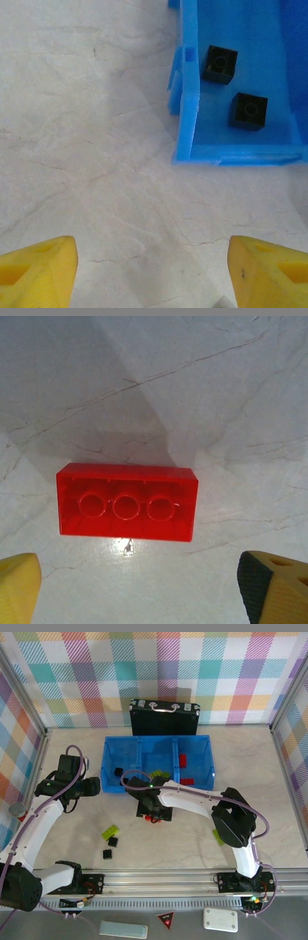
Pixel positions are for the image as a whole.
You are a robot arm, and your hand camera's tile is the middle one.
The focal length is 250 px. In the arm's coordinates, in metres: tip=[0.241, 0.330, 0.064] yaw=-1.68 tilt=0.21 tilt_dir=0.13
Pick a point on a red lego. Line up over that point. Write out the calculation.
Red lego: pixel (127, 502)
Spot straight below the gripper: (142, 530)
Gap right in the picture ≈ -0.007 m
Gap up in the picture ≈ 0.014 m
Picture right, in the arm's axes = (cos(yaw), sin(yaw)) = (cos(-1.68), sin(-1.68)) = (-0.109, -0.994)
Picture up, in the arm's axes = (-sin(yaw), cos(yaw)) = (0.994, -0.109)
Move = gap right * picture right + gap up * picture up = -0.007 * (-0.109, -0.994) + 0.014 * (0.994, -0.109) = (0.015, 0.005) m
Goal = tip + move = (0.241, 0.330) + (0.015, 0.005) = (0.256, 0.335) m
Length of the move = sqrt(0.015^2 + 0.005^2) = 0.016 m
Lined up before moving (within 0.02 m)? 0.016 < 0.02, so yes
